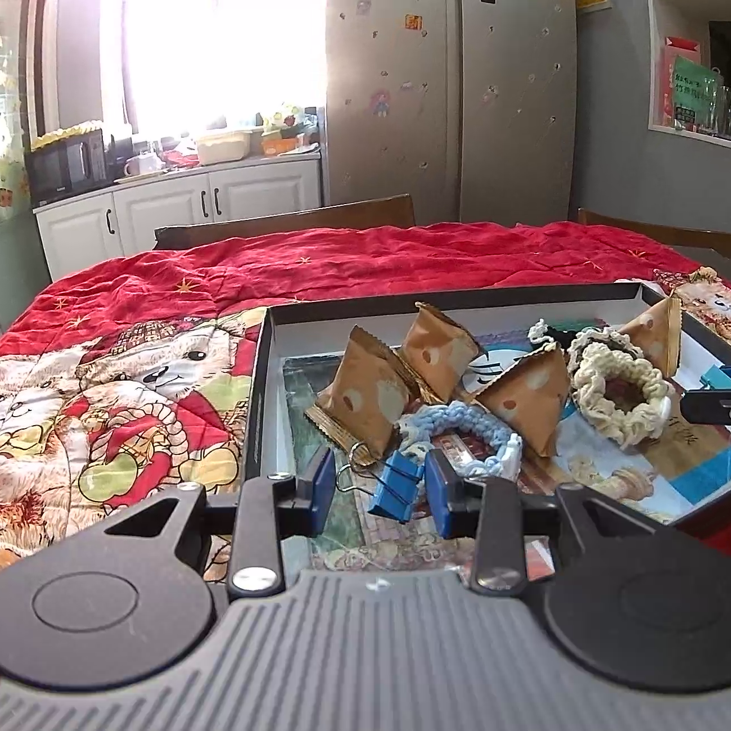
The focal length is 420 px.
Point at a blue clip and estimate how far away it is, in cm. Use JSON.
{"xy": [398, 486], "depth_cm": 13.9}
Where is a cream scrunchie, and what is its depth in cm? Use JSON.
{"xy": [626, 427], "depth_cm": 18.8}
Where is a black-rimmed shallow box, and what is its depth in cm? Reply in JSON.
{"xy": [704, 475], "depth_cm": 17.4}
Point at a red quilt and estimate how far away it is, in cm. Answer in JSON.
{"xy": [110, 394], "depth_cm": 25.7}
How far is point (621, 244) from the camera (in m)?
0.54
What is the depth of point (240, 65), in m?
1.62
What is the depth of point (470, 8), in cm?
100.3
